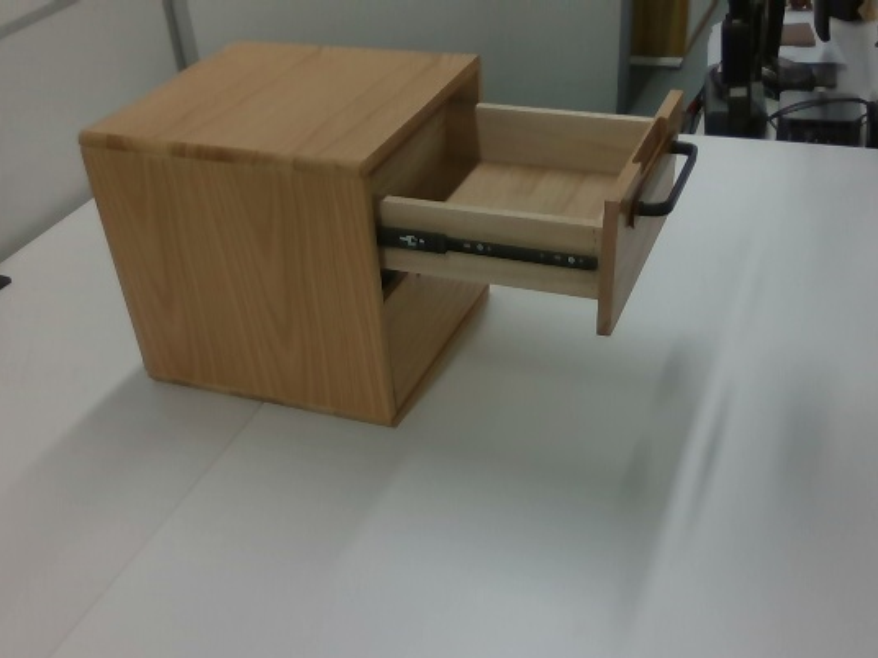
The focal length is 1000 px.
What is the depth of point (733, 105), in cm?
100.2
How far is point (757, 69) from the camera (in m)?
1.07
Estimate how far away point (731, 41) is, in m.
0.95
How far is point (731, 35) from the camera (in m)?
0.95
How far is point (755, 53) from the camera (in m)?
0.98
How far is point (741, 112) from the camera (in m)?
1.00
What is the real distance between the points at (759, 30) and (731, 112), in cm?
8.0
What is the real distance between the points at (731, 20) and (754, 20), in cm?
2.9
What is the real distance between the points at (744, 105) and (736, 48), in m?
0.06
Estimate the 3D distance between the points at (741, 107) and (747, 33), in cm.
8.0
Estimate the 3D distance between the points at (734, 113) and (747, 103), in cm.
1.5
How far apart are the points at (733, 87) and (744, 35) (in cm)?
5.9
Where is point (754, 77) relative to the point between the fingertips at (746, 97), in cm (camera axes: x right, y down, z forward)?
1.7, -2.9, 2.7
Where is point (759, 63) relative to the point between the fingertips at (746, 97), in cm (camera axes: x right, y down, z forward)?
1.9, -4.1, 1.5
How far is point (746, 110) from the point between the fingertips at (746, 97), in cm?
5.1
